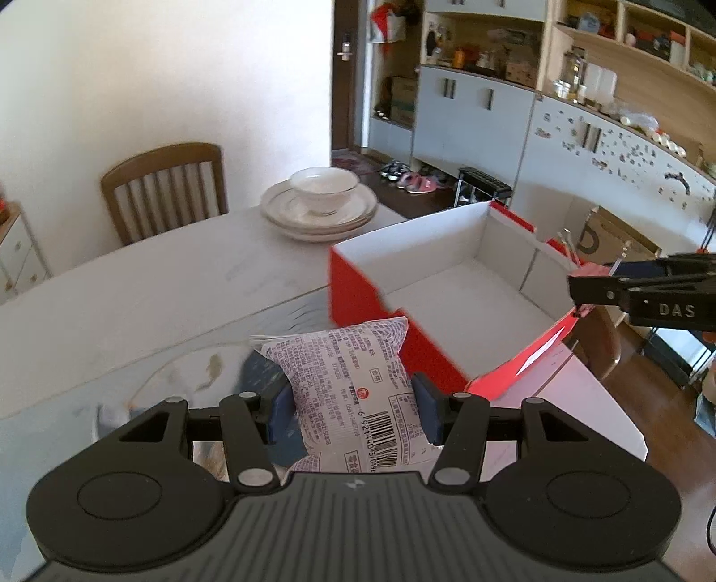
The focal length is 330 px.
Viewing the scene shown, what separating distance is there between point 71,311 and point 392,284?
529 millimetres

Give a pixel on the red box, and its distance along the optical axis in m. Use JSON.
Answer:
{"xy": [371, 308], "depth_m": 0.348}

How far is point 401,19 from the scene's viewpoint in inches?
84.65

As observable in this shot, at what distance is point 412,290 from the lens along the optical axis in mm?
477

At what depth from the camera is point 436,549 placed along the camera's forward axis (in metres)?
0.041

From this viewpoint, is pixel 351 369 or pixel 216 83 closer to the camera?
pixel 351 369

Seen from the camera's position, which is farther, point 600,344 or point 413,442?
point 600,344

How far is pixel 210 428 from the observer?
3.58 inches

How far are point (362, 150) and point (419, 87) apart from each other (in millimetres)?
971

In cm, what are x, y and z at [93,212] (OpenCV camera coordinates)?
(-93.7, -31.4, 90.3)

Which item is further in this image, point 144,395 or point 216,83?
point 216,83

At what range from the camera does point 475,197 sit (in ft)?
7.007

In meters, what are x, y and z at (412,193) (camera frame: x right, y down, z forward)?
(0.438, -0.813, 2.457)

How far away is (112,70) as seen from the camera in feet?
2.153

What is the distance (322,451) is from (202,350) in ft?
1.032

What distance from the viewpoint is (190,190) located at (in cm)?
105.6

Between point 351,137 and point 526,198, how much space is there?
189.8 cm

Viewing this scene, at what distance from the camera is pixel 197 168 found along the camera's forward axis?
1.016 metres
